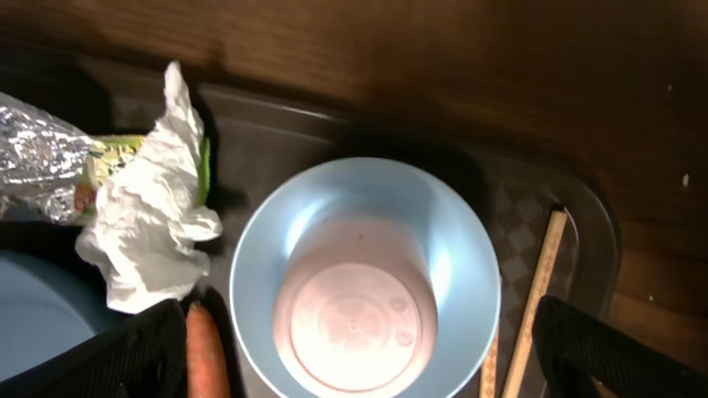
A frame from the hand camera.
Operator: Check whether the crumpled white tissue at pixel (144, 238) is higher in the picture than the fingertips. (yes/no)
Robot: yes
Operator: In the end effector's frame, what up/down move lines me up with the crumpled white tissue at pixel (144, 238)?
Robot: 0.022 meters down
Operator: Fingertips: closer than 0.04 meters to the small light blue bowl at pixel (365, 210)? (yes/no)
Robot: no
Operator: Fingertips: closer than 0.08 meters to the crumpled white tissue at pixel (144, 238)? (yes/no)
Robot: no
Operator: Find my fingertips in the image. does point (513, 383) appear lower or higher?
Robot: lower
